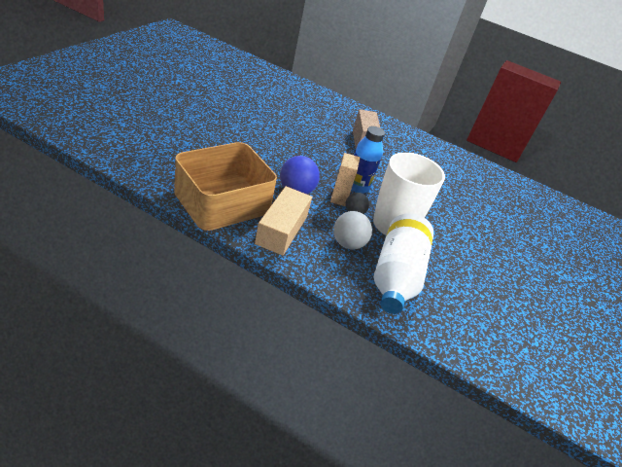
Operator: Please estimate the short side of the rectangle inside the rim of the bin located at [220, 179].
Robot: 0.108 m
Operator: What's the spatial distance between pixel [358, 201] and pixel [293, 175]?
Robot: 0.113 m
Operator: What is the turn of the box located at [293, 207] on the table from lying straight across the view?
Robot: 70 degrees
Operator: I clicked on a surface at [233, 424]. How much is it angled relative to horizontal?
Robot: 0 degrees
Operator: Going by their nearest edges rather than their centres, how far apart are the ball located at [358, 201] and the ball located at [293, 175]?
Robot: 0.054 m
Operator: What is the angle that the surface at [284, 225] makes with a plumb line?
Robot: 90 degrees
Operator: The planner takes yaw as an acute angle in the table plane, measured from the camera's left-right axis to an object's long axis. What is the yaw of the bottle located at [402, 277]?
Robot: 72 degrees
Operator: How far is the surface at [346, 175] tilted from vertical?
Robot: 0 degrees
